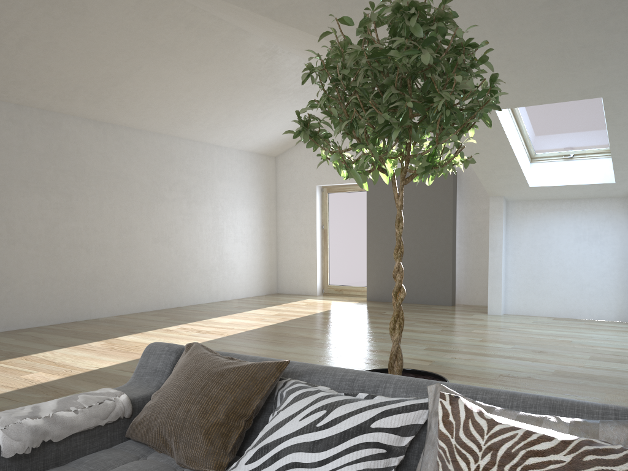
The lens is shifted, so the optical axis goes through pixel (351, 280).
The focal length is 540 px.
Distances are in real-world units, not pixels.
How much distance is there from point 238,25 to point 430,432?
246 inches

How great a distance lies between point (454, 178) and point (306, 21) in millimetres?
4470

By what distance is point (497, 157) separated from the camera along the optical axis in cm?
679

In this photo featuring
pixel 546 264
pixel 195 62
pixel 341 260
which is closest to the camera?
pixel 195 62

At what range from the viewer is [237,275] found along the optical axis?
10.2 m

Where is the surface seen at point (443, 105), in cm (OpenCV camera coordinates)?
(32, -61, 189)

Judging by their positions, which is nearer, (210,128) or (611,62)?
(611,62)

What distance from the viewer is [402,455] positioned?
1444 millimetres

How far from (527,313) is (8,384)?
251 inches

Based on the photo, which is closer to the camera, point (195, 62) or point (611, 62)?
point (611, 62)

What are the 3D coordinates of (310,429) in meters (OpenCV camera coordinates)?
(-0.11, 0.41, 1.49)

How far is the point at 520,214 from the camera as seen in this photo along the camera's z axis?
25.7 ft

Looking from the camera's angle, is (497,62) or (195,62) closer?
(497,62)

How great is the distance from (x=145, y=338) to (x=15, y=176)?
2709 mm

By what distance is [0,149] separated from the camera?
257 inches

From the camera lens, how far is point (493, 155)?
675 cm

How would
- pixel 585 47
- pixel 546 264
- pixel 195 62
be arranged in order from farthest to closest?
pixel 546 264, pixel 195 62, pixel 585 47

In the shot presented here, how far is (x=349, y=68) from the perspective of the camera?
1919 mm

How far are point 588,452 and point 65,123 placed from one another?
784 cm

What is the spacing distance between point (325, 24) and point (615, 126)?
318 cm

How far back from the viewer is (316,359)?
16.5 feet

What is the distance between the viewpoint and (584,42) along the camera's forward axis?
15.3 feet

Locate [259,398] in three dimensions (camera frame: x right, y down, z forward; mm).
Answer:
(-291, 373, 1725)
